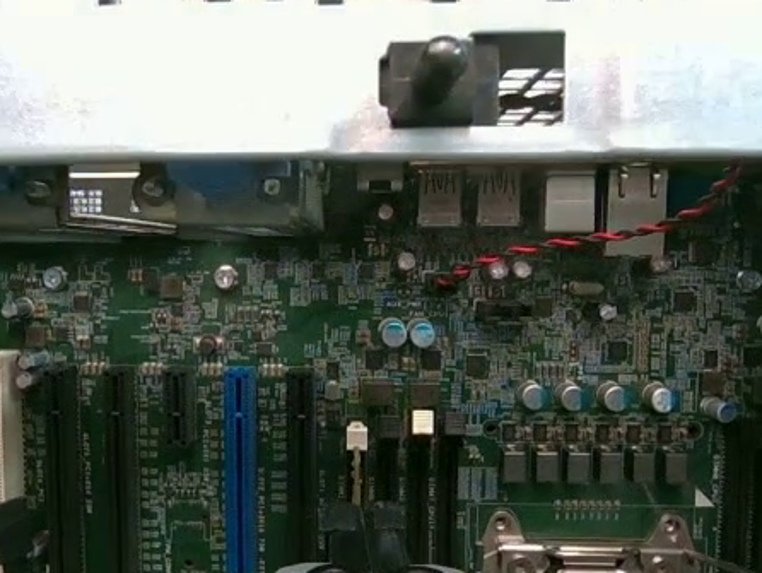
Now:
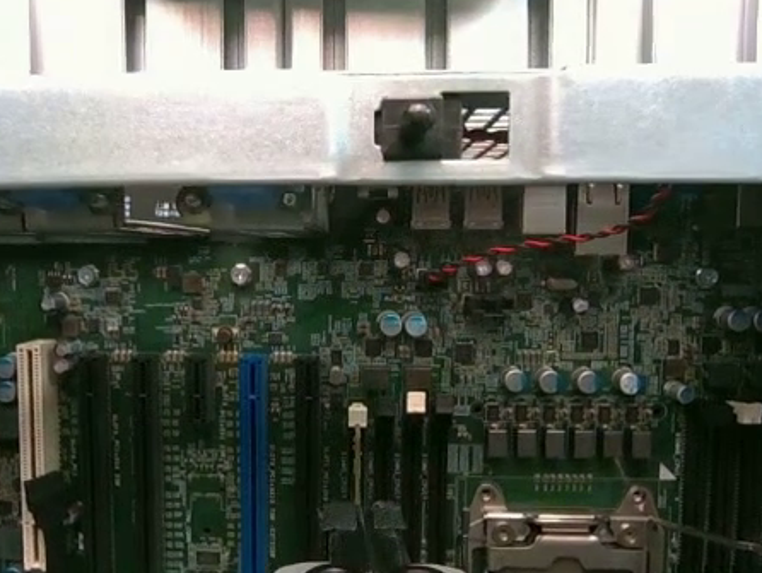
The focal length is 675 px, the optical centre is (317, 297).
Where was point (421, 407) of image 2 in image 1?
[428, 427]
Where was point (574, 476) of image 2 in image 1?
[600, 503]
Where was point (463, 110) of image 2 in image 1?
[499, 61]
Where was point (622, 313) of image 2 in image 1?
[654, 321]
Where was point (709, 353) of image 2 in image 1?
[751, 365]
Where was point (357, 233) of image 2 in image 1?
[356, 231]
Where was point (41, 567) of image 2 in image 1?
out of view
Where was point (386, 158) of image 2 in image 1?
[395, 123]
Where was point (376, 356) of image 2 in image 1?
[378, 369]
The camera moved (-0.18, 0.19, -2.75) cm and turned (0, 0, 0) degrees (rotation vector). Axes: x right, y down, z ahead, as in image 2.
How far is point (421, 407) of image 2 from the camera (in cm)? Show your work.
Match in image 1: (428, 427)
Lens distortion: small
With the camera's turn undone = (428, 427) rotated by (0, 0, 0) degrees = (428, 427)
Disparity in y = 427 - 407 = 20 px
Pixels from centre = 427 - 297 = 130 px
Depth = (focal length * move down - pixels from centre * move ahead) / disparity = (675 * 0.19 - 130 * (-2.75)) / 20 = (128.25 - (-357.5)) / 20 = 485.75 / 20 = 24.3 cm
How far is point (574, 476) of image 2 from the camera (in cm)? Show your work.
Match in image 1: (600, 503)
Lens distortion: small
With the camera's turn undone = (600, 503) rotated by (0, 0, 0) degrees = (600, 503)
Disparity in y = 503 - 476 = 27 px
Pixels from centre = 503 - 297 = 206 px
Depth = (focal length * move down - pixels from centre * move ahead) / disparity = (675 * 0.19 - 206 * (-2.75)) / 27 = (128.25 - (-566.5)) / 27 = 694.75 / 27 = 25.7 cm
